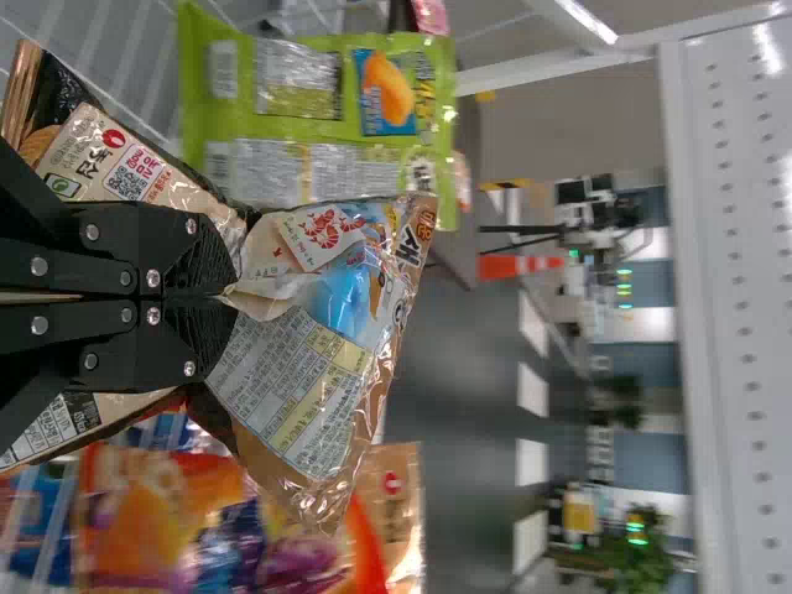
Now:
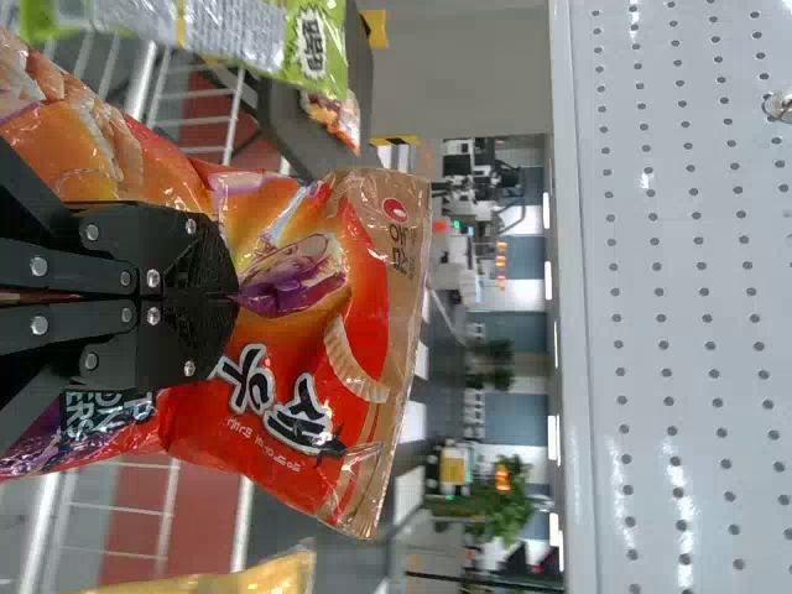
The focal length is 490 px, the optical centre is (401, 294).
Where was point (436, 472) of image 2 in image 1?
[559, 517]
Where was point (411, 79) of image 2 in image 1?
[519, 125]
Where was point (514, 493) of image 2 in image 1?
[650, 547]
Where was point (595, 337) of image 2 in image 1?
[742, 530]
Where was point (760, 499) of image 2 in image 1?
out of view
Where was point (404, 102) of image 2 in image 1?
[512, 147]
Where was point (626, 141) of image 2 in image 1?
[769, 294]
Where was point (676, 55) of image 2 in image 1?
out of view
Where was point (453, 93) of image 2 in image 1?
[564, 134]
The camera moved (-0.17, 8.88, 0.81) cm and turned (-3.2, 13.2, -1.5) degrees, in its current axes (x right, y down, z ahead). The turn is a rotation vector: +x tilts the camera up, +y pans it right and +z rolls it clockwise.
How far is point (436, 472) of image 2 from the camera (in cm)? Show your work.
Same point in image 1: (559, 517)
Lens distortion: small
Without the rotation = (559, 517) rotated by (3.2, -13.2, 1.5) degrees = (434, 478)
Disparity in y = 478 - 472 = 6 px, too small to triangulate
Depth ≈ 640.8 cm
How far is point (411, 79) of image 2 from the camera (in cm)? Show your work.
Same point in image 1: (519, 125)
Lens distortion: small
Without the rotation = (519, 125) rotated by (3.2, -13.2, 1.5) degrees = (410, 101)
Disparity in y = 101 - 79 = 22 px
Pixels from centre = 101 - 294 = -193 px
Depth = (focal length * move down - pixels from centre * move ahead) / disparity = (490 * 8.88 - (-193) * 0.81) / 22 = (4351.2 - (-156.33)) / 22 = 4507.53 / 22 = 204.9 cm
